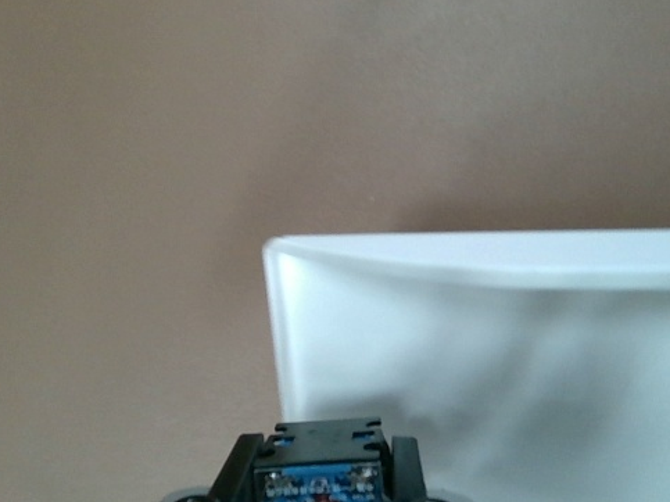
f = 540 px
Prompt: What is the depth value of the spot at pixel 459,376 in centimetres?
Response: 18.9 cm

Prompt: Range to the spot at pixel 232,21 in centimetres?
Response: 32.5 cm

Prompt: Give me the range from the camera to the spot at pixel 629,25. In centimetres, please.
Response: 27.0 cm

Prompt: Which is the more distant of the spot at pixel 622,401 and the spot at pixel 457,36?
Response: the spot at pixel 457,36

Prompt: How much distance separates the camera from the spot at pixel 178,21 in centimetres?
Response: 33.3 cm

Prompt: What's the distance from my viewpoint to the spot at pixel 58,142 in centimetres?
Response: 37.3 cm

